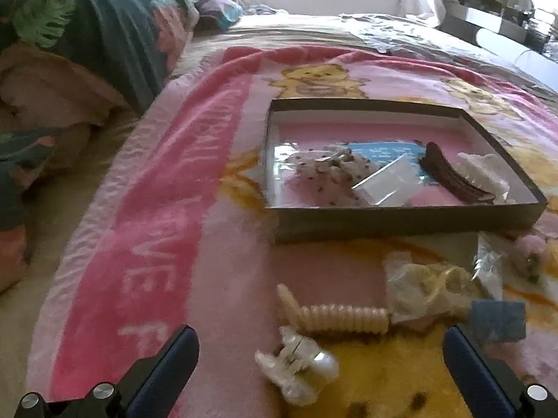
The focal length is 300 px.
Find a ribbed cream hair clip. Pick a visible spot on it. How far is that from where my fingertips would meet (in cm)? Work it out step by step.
Where the fingertips would meet: at (318, 325), depth ≈ 13.1 cm
Ribbed cream hair clip: at (342, 319), depth ≈ 19.3 cm
Ahead = object depth − fingertip depth = 19.3 − 13.1 = 6.2 cm
Right of the fingertips ≈ 1.5 cm
Down from the fingertips ≈ 1.3 cm
Straight-line distance = √(ahead² + right² + down²) = √(6.2² + 1.5² + 1.3²) = 6.5 cm
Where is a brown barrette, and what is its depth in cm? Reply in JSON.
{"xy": [452, 175], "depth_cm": 31.9}
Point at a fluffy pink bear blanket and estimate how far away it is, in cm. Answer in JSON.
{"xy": [163, 248], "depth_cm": 24.3}
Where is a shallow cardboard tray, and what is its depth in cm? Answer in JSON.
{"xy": [398, 224], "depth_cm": 25.1}
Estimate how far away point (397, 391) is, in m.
0.17
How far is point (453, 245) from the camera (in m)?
0.26
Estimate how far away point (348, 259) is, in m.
0.24
